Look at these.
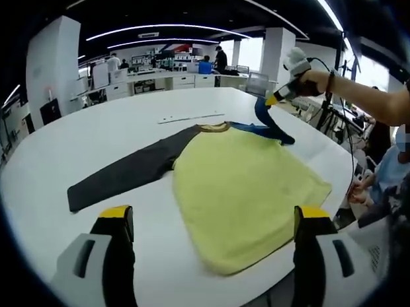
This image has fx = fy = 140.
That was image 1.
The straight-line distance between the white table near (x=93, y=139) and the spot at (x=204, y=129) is 43 centimeters.
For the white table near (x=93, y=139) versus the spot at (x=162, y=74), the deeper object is the spot at (x=162, y=74).
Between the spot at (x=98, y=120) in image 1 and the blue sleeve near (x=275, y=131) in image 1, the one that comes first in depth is the blue sleeve near (x=275, y=131) in image 1.
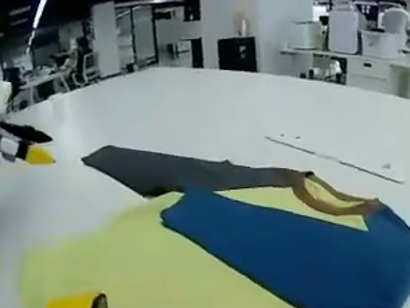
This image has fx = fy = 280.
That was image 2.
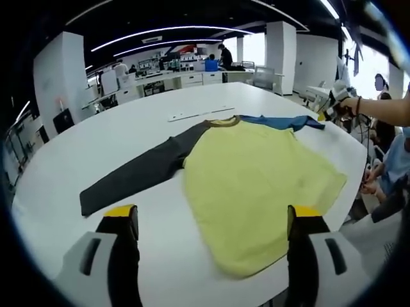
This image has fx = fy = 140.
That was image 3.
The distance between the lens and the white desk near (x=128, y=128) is 48 centimeters.
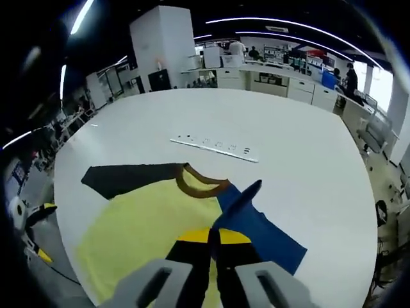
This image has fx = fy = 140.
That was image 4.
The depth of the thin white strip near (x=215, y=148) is 39 centimeters.
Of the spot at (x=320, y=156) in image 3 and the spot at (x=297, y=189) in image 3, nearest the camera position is the spot at (x=297, y=189) in image 3.
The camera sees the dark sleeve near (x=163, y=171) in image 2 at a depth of 50 centimeters.
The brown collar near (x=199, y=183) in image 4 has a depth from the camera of 31 centimeters.
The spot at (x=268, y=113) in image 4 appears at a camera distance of 52 centimeters.
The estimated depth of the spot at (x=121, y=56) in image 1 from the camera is 458 centimeters.
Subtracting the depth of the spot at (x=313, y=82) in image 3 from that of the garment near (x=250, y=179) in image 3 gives -301 centimeters.
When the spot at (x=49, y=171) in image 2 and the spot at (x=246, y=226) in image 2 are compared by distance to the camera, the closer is the spot at (x=246, y=226) in image 2.
